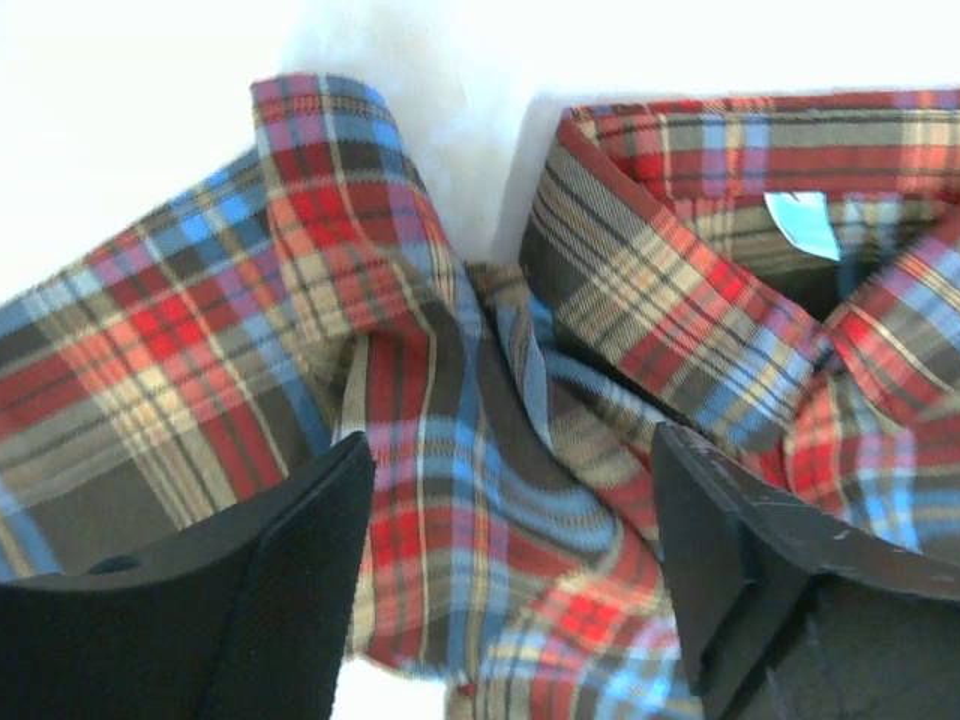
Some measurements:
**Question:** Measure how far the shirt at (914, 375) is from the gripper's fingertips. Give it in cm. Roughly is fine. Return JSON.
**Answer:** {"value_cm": 15}

